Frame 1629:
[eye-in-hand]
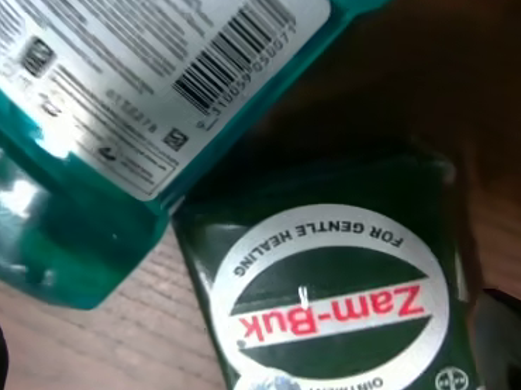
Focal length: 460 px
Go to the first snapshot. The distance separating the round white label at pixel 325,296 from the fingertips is 0.027 meters.
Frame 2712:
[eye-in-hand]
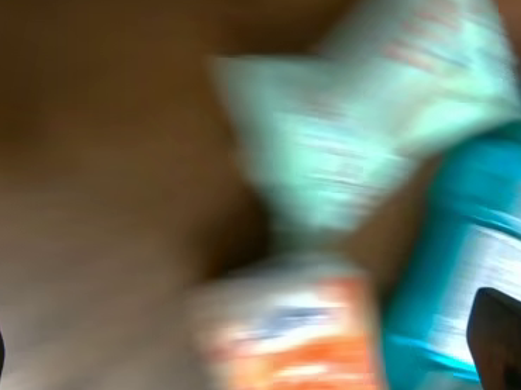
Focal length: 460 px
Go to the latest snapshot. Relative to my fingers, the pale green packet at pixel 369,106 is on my right.
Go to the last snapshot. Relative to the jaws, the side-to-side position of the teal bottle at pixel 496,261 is 0.116 meters right.
